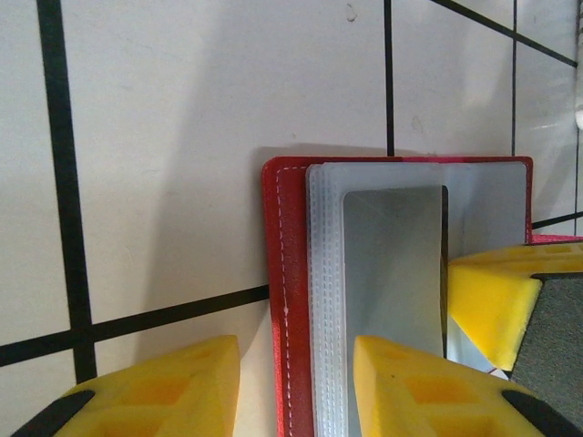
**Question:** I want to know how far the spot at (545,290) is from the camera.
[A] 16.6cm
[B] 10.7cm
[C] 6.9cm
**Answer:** B

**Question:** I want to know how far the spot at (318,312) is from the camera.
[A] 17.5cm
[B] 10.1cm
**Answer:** B

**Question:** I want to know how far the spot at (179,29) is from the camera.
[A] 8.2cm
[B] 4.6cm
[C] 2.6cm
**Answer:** A

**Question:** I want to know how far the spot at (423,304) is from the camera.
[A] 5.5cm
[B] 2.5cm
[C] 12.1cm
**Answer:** C

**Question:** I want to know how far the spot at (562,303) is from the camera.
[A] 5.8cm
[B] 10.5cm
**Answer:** B

